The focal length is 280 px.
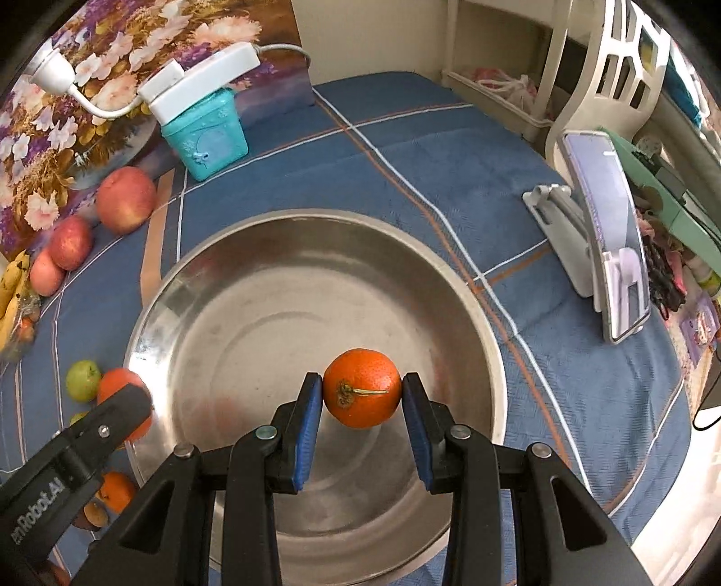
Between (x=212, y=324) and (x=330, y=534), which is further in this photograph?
(x=212, y=324)

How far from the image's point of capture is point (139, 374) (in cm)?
13.9

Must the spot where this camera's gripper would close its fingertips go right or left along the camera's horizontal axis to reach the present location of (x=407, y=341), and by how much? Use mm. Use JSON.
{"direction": "right", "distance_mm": 28}

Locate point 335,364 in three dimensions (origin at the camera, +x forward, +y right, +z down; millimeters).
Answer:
(119, -10, 24)

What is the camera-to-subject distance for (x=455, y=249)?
0.604 ft

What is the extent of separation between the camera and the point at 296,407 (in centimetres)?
8.9

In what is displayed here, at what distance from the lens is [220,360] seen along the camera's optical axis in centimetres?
16.7

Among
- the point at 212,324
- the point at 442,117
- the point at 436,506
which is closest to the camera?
the point at 436,506

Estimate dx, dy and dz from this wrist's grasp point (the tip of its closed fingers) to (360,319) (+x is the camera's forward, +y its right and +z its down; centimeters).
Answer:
(4.2, 0.0, -3.0)

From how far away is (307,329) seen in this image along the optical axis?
0.17 metres

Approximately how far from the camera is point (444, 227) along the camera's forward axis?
192 millimetres

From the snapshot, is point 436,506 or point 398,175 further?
point 398,175

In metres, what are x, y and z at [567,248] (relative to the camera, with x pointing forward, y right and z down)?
(0.177, 0.172, -0.051)

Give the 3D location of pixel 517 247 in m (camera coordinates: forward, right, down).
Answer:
(0.184, 0.121, -0.048)

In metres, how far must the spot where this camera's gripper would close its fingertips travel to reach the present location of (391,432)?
0.04

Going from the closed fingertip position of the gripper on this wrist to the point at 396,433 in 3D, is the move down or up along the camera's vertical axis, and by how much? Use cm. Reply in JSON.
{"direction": "down", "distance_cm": 3.3}

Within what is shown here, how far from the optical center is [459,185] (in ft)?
0.69

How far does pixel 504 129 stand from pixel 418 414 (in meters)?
0.35

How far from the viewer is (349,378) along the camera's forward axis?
0.11m

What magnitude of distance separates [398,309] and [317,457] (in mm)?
101

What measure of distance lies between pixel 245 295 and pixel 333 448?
0.384 ft

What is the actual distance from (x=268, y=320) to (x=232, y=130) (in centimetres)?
20.9

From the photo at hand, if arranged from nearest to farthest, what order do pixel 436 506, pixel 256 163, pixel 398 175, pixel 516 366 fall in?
1. pixel 436 506
2. pixel 516 366
3. pixel 398 175
4. pixel 256 163

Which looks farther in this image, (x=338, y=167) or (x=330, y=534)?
(x=338, y=167)

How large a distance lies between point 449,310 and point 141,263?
262 mm

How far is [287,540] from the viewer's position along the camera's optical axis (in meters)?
0.12

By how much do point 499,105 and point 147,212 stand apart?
0.49 metres
